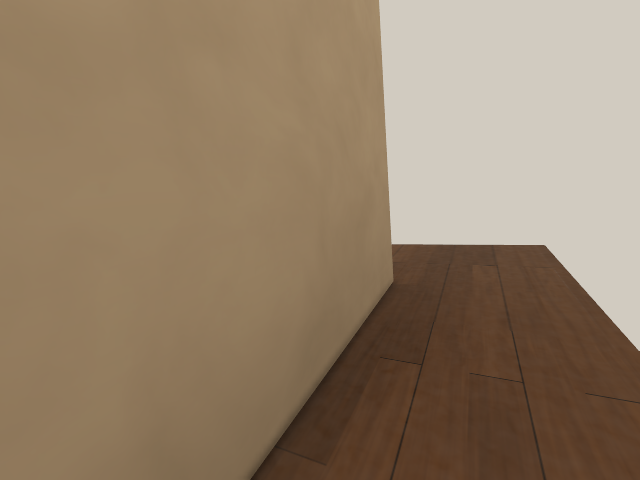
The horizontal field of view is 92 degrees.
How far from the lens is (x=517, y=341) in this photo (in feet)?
3.583

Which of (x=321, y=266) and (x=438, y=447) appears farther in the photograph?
(x=321, y=266)

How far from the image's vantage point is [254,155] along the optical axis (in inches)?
26.85

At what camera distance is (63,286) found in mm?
366

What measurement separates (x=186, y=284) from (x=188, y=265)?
0.032 meters

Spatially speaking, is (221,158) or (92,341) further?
(221,158)

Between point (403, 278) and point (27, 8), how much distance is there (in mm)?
1803

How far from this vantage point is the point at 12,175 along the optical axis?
0.326m

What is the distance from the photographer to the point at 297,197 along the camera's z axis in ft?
2.778

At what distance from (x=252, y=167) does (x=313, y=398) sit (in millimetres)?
676

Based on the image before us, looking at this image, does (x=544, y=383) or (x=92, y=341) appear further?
(x=544, y=383)

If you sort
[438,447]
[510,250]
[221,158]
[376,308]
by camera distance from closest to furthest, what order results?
[221,158]
[438,447]
[376,308]
[510,250]

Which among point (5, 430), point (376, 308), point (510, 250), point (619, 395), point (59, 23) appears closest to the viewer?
point (5, 430)

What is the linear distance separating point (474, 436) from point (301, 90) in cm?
98.5

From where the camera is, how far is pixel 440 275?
6.087 ft

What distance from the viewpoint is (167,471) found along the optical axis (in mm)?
489

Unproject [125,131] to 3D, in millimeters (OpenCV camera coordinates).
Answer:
(-272, -152, 431)

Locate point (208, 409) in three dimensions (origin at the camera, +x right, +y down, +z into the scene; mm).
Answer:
(-204, 311, 565)

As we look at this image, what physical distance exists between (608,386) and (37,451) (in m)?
1.219

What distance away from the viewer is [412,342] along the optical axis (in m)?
1.150

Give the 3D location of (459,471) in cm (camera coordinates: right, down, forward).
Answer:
(29.1, 48.3, 64.3)

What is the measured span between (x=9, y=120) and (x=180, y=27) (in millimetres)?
309

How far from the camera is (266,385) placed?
0.721 m
